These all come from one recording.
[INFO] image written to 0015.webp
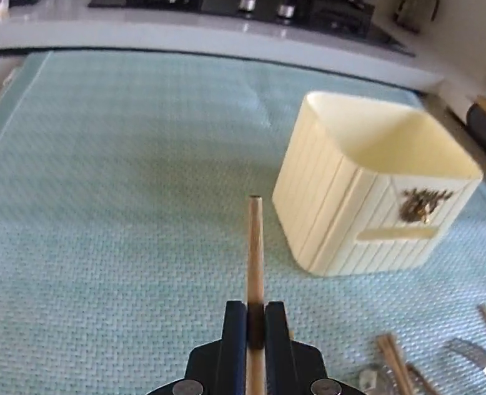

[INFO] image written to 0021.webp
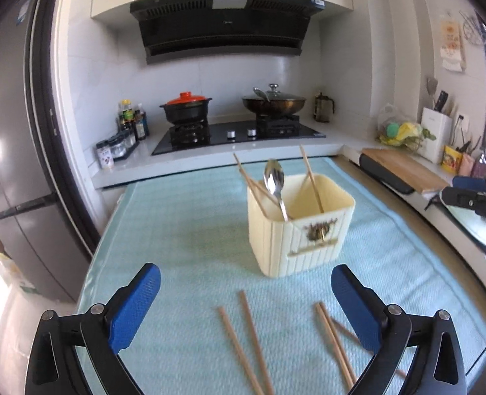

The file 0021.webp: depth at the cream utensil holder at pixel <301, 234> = 11 in
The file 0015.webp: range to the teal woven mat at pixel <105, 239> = 13 in
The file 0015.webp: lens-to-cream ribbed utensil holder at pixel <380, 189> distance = 11 in
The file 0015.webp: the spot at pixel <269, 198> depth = 17 in
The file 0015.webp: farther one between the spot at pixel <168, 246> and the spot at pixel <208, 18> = the spot at pixel <208, 18>
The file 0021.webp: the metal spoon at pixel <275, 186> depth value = 14 in
